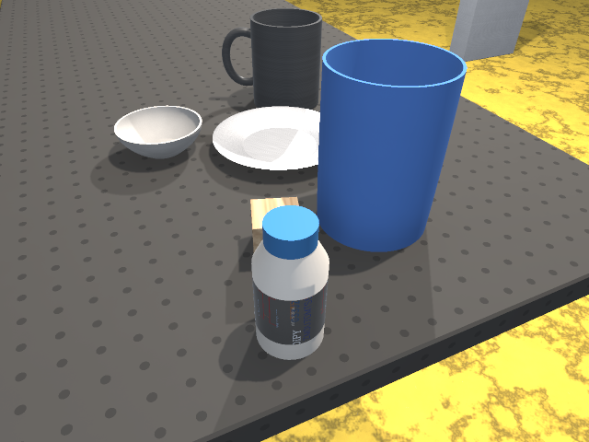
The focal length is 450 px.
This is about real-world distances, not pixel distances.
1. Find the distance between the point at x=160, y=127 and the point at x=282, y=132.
13.4 centimetres
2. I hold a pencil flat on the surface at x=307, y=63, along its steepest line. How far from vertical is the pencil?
0°
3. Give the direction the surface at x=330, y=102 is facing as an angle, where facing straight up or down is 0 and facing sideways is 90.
90°
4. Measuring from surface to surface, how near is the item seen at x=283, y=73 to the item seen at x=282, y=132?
1.1 centimetres
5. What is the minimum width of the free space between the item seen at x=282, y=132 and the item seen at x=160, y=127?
1.3 centimetres
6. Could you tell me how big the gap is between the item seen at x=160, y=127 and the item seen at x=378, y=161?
14.3 centimetres
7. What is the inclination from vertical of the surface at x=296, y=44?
0°
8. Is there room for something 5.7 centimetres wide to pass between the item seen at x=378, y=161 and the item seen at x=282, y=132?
No
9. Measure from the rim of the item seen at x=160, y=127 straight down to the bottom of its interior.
2.8 centimetres
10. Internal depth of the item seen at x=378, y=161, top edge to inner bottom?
13.1 centimetres
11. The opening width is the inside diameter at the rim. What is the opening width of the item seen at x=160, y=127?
8.2 centimetres
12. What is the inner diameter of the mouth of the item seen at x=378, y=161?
9.2 centimetres
